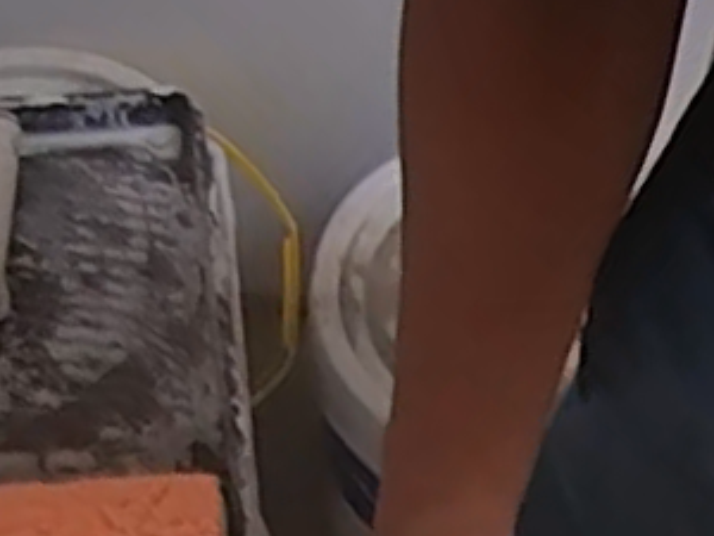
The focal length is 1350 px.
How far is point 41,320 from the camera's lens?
0.834 m

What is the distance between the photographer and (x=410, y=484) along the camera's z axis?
1.439ft

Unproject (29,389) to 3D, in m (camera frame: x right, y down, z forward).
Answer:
(-0.199, 0.074, 0.819)

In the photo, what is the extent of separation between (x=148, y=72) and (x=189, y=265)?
0.422 ft

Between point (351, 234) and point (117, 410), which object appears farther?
point (351, 234)

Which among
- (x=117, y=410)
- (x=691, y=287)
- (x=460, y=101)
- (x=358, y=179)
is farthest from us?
(x=358, y=179)

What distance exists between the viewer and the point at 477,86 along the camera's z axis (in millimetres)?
429

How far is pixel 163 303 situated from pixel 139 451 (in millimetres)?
98

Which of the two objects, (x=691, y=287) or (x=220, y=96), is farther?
(x=220, y=96)

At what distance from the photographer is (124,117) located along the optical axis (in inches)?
35.80

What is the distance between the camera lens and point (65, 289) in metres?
0.845

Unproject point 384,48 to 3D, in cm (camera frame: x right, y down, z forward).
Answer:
(2.0, -16.0, 99.5)

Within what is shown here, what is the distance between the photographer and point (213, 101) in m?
0.912

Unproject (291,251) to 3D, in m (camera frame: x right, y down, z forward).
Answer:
(-0.049, -0.012, 1.004)

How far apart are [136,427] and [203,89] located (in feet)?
0.770

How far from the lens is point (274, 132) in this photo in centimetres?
96.0

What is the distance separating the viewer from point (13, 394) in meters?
0.815

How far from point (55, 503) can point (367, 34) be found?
0.431m

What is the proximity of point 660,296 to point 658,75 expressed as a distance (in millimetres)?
148

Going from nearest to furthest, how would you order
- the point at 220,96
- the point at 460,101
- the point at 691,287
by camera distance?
the point at 460,101
the point at 691,287
the point at 220,96

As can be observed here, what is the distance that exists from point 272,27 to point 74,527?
0.375 metres

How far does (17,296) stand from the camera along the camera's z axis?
83.7 cm

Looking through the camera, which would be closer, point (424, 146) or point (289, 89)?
point (424, 146)
